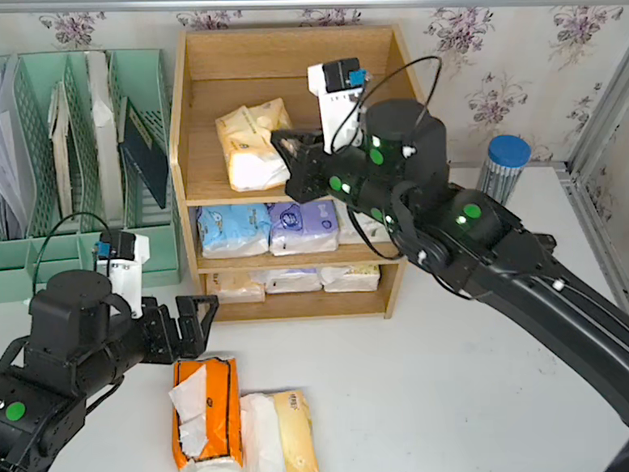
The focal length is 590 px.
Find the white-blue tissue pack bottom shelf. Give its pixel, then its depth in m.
(295, 279), 0.979 m
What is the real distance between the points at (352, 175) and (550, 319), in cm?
22.3
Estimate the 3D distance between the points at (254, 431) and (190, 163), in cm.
38.3
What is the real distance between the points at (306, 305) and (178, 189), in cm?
35.7
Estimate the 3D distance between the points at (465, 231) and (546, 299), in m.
0.084
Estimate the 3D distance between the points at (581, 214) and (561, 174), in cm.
10.8
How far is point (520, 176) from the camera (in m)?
1.001
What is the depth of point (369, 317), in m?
0.998
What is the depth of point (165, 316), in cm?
61.6
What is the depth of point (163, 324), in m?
0.614
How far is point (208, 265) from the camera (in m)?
0.867
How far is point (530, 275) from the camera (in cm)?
48.6
